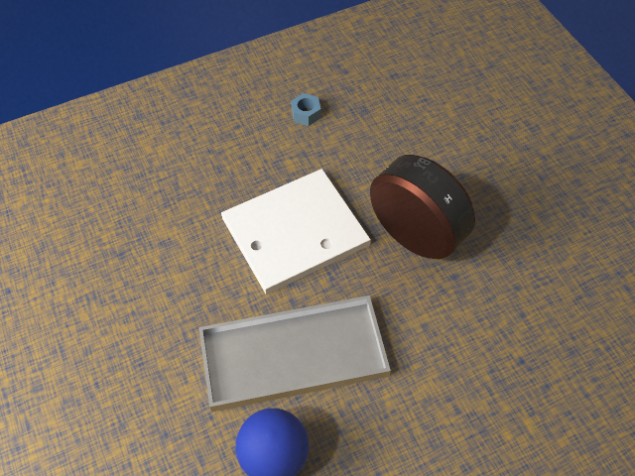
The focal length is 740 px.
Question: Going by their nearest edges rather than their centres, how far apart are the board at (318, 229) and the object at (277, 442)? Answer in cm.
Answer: 10.7

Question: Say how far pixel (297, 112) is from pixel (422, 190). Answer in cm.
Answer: 18.4

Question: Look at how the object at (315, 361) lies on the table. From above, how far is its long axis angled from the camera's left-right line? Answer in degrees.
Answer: 12

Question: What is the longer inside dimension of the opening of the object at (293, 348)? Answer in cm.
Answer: 13.1

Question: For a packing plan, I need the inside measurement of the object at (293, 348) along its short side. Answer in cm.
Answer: 5.9

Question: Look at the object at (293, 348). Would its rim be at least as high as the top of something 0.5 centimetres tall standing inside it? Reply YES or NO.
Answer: YES

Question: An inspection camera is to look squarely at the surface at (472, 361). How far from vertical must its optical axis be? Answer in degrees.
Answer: 0

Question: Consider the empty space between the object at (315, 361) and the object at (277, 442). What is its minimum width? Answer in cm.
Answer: 1.8

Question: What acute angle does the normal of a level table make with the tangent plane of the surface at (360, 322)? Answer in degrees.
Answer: 90

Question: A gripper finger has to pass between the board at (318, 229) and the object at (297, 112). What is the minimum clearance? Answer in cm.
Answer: 5.8

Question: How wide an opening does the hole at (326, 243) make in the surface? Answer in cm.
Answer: 1.0

